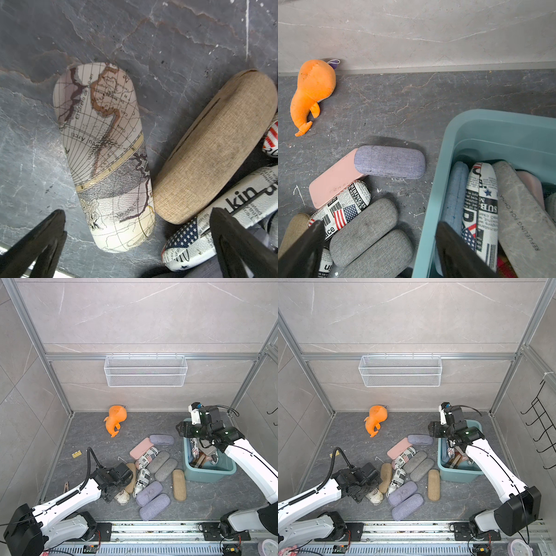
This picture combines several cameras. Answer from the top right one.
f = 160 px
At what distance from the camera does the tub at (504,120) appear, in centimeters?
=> approx. 20.9 cm
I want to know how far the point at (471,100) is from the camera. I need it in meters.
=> approx. 0.426 m
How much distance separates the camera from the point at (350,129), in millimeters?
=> approx. 422 mm
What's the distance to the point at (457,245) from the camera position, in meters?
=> approx. 0.078 m
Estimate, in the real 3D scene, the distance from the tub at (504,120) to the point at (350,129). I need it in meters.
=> approx. 0.362 m
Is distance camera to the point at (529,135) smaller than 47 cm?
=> yes
